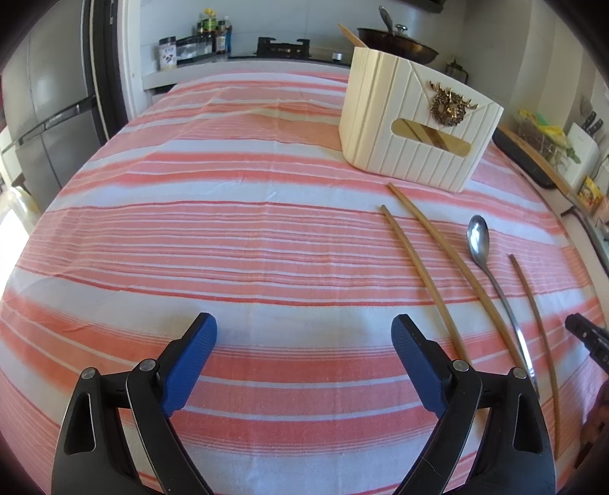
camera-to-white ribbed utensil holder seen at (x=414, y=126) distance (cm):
17.9
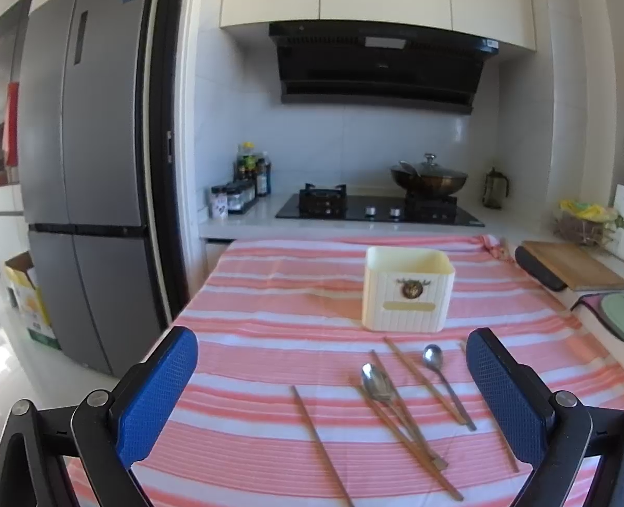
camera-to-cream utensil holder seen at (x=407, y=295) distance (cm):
54.1
